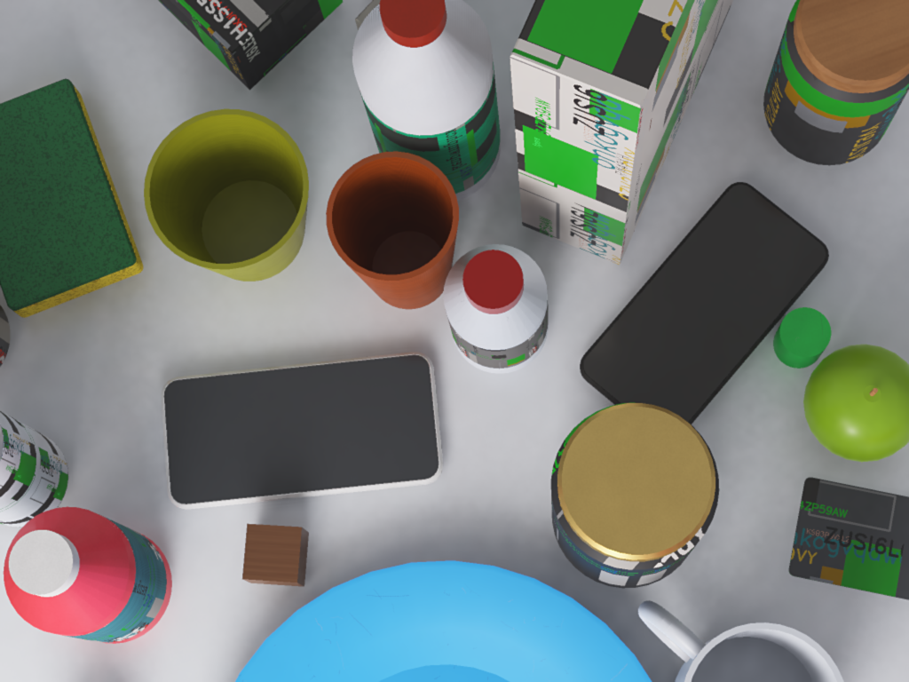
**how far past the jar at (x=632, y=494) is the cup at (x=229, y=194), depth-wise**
19.0 centimetres.

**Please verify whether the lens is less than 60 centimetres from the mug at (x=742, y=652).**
No.

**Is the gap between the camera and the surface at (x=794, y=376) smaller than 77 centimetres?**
No.

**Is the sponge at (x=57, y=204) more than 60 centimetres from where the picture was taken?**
Yes.

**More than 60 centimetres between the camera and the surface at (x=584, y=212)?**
Yes.

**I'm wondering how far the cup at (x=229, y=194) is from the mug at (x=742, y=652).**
37.7 centimetres.

